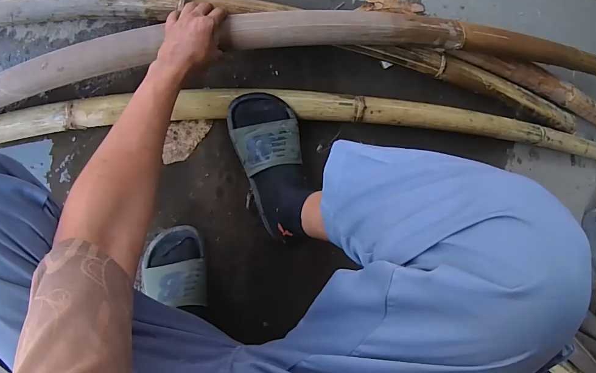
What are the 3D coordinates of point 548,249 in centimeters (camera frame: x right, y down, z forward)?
(15.6, 3.4, 19.4)

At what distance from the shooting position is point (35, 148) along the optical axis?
1.944ft

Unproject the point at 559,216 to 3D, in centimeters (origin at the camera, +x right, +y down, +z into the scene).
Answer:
(17.7, 1.3, 21.1)

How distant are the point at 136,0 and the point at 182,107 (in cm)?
24.2

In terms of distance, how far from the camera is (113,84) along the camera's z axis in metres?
0.64

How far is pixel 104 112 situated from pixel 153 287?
0.31 m

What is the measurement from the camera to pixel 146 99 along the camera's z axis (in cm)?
39.3

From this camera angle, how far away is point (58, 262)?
23.3cm

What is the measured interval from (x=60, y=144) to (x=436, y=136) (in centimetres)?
77.7

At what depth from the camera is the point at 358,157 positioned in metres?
0.41

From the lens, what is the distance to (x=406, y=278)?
246 millimetres

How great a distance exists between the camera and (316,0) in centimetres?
76.1

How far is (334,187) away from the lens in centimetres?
43.2

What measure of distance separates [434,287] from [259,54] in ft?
2.03

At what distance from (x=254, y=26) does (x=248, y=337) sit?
55.2 centimetres

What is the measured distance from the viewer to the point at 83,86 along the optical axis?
24.20 inches

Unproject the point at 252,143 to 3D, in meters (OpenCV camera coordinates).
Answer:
(-0.077, -0.072, 0.626)
